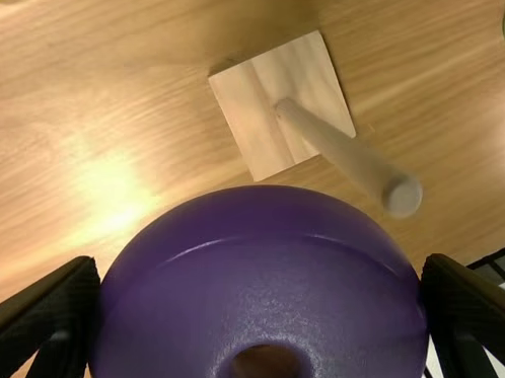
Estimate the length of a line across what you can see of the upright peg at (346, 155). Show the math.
Physical size ≈ 1.4 cm
Edges: (337, 167), (359, 141)
Apparent size = sqrt((359 - 337)^2 + (167 - 141)^2) = 34 px
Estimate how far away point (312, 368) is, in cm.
8.3
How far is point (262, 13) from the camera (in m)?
0.280
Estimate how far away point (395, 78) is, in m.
0.308
